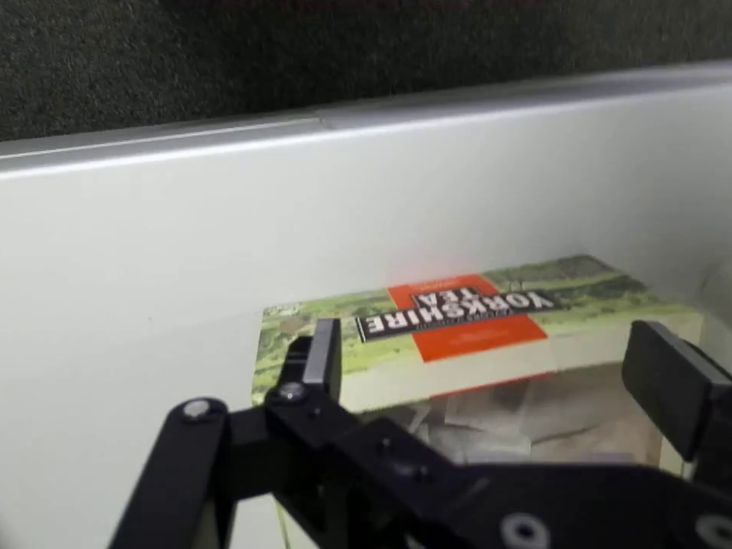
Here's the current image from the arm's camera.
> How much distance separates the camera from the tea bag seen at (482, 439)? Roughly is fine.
Approximately 0.36 m.
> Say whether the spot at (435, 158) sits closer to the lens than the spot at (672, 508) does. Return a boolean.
false
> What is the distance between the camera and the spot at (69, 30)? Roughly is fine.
About 1.23 m from the camera.
